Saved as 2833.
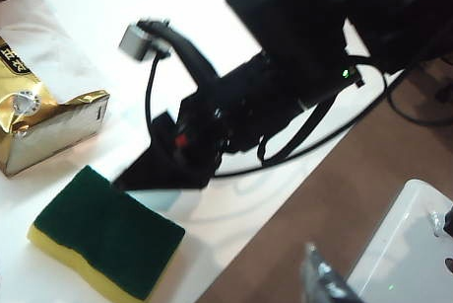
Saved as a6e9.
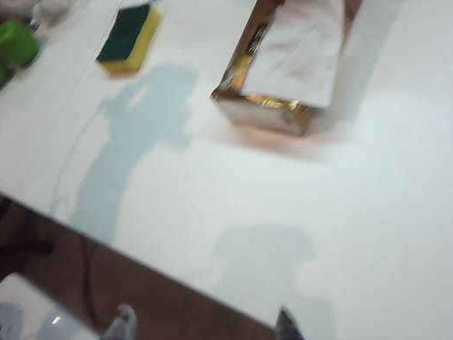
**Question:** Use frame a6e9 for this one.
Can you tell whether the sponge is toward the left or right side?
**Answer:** left

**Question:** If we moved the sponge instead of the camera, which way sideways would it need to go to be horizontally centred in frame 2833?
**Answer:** right

